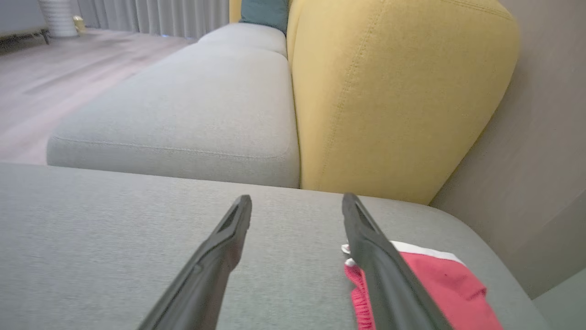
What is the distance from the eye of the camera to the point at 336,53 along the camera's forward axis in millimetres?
379

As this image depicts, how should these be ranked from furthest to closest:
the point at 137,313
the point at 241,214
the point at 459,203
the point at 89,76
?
the point at 89,76, the point at 459,203, the point at 137,313, the point at 241,214

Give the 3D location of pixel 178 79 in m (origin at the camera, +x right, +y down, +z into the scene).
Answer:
(-0.350, -0.317, 0.679)

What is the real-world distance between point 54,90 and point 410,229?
2044 millimetres

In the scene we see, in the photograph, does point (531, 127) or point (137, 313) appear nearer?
point (137, 313)

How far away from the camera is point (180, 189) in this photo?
1.093 feet

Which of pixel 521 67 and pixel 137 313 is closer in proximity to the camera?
pixel 137 313

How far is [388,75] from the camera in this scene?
0.343 meters

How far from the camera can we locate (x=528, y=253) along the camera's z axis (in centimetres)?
35.7

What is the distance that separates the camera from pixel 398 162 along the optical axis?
437 millimetres

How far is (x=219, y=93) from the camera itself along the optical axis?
646 millimetres

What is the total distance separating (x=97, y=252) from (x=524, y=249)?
1.961 ft

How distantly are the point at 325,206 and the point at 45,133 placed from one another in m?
1.375

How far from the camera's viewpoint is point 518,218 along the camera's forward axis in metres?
0.360

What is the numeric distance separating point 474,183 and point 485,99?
0.163m

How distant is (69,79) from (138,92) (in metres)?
1.512

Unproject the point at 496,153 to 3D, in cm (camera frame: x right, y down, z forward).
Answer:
(37.3, -5.6, 40.3)

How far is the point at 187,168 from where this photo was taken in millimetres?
478

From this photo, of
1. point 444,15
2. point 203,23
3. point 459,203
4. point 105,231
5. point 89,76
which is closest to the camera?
point 105,231

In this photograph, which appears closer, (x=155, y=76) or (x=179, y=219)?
(x=179, y=219)

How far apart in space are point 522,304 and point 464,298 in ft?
0.450

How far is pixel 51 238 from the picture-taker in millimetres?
230

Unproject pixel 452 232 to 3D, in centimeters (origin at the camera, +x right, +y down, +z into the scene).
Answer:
(26.7, 8.1, 37.3)
